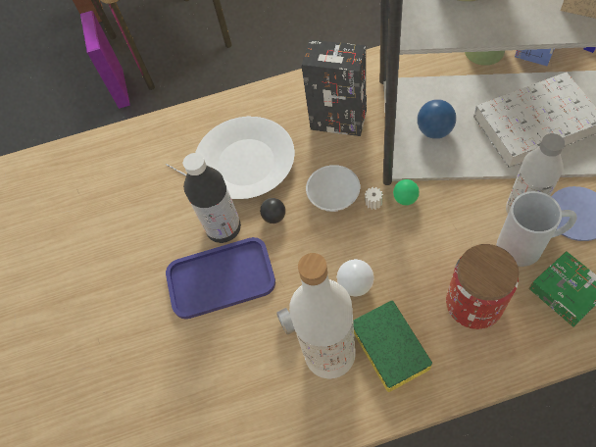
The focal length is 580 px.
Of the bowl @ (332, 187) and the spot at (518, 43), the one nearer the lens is the spot at (518, 43).
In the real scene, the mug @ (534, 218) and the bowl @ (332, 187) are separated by 33 cm, point to point.
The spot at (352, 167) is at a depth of 102 cm.
